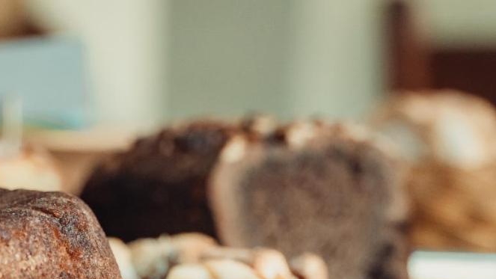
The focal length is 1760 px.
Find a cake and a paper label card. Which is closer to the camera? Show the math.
Cake: pixel (269, 197), depth ≈ 119.8 cm
Paper label card: pixel (1, 79), depth ≈ 140.0 cm
Comparison: 119.8 < 140.0
Closer to the camera: cake
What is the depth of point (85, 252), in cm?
75.7
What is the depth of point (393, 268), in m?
1.295
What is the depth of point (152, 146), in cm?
120.4
